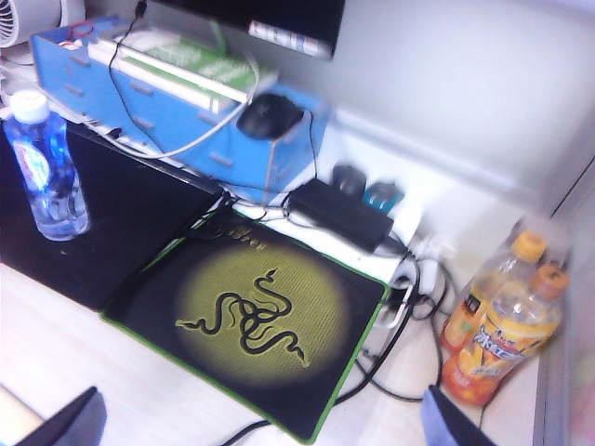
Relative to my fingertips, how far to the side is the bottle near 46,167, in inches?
left: 10.5
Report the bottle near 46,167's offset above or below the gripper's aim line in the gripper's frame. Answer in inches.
down: 4.1
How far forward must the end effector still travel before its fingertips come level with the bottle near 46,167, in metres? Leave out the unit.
0.342
